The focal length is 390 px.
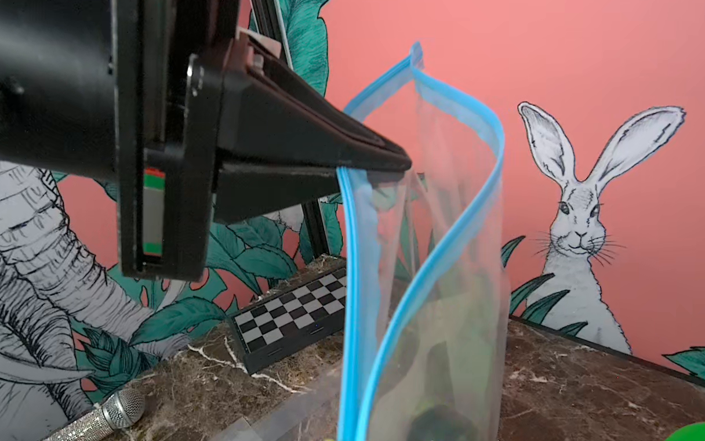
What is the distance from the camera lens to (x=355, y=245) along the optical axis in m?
0.123

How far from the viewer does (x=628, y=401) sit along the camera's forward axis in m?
0.439

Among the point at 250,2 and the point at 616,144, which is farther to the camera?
the point at 250,2

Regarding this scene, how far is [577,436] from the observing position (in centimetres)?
41.3

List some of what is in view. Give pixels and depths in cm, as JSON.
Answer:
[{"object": "red-and-green strip", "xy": [152, 211], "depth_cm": 11.6}]

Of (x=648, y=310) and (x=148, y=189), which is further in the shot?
(x=648, y=310)

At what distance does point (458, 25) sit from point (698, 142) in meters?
0.296

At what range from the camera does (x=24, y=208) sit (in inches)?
21.23

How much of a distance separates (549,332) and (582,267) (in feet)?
0.314

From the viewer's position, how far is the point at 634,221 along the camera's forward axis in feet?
1.562

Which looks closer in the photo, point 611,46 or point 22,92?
point 22,92

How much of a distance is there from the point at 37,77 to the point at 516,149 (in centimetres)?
53.7

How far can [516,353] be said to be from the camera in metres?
0.529

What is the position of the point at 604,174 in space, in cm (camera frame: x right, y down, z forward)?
(29.7, -4.8, 48.3)

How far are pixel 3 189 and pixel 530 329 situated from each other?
764 mm

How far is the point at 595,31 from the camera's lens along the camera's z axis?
1.480ft

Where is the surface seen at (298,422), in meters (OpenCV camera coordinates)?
(-0.071, 0.248, 0.486)

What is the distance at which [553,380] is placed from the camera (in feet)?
1.578
